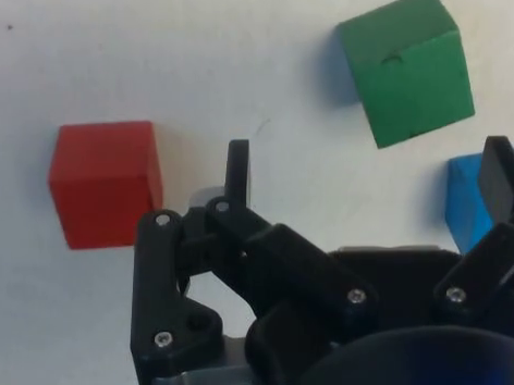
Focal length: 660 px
Operator: Which of these two is further from the camera: the green block near (x=405, y=67), the blue block near (x=464, y=197)?
Robot: The blue block
